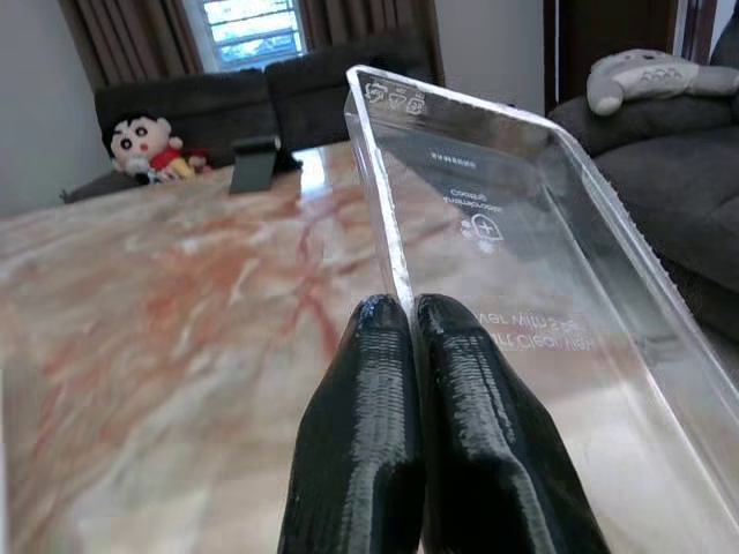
What's the camera depth reading for the spot at pixel x=520, y=130? 176 millimetres.
Straight-line distance, the spot at pixel x=88, y=487 to the spot at pixel x=293, y=344? 124 millimetres.
how far away is the spot at pixel x=118, y=384 from the camera in this shot 287 millimetres.
How much distance separates the camera from the spot at pixel x=213, y=405? 253 millimetres.
For this image, is the camera closer to the spot at pixel x=293, y=344 or not, when compared with the spot at pixel x=658, y=404? (yes/no) No.
Is the spot at pixel x=88, y=487 nearer the camera than the spot at pixel x=580, y=206, or is it the reverse? The spot at pixel x=580, y=206.
Work out how far the spot at pixel x=213, y=405 is from the spot at pixel x=658, y=404. 209 millimetres.
